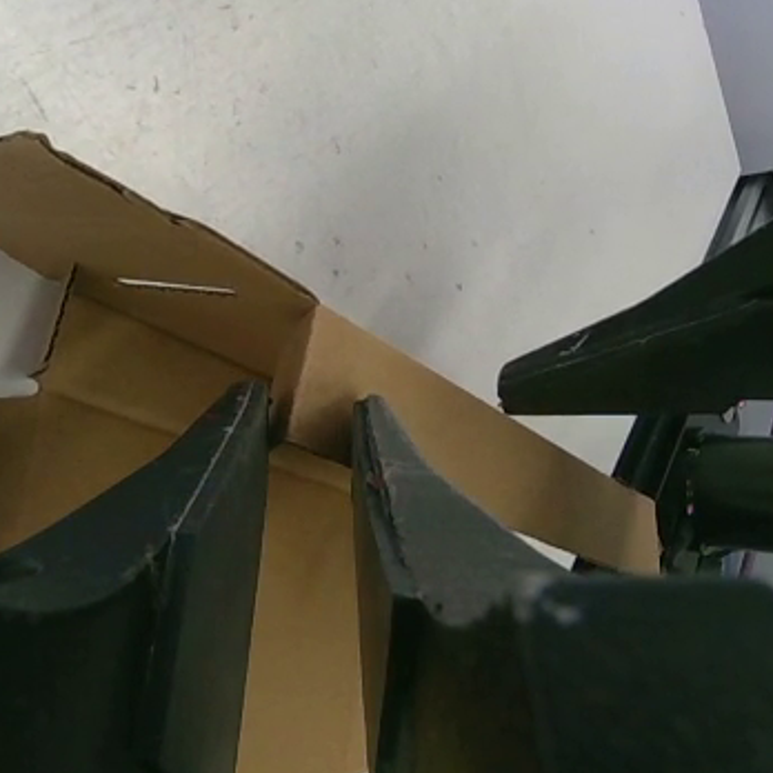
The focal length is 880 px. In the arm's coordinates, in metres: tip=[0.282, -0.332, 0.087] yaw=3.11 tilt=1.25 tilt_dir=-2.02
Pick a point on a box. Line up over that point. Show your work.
Box: pixel (174, 312)
Going straight down, the gripper lands at: (305, 410)
Gap right in the image ~ 0.008 m, ignoring height (the point only appears left of the landing spot because of the viewpoint)
Gap up in the image ~ 0.022 m
Image right, in the arm's axes = (cos(yaw), sin(yaw)) = (cos(3.11), sin(3.11)) = (-1.000, 0.032)
Image up, in the arm's axes = (-sin(yaw), cos(yaw)) = (-0.032, -1.000)
Move = gap right * image right + gap up * image up = 0.008 * (-1.000, 0.032) + 0.022 * (-0.032, -1.000) = (-0.009, -0.022) m
Goal = tip + move = (0.282, -0.332) + (-0.009, -0.022) = (0.273, -0.354) m
Distance to move = sqrt((-0.009)**2 + (-0.022)**2) = 0.024 m
Lined up to begin with (within 0.02 m)? 0.024 >= 0.02, so no
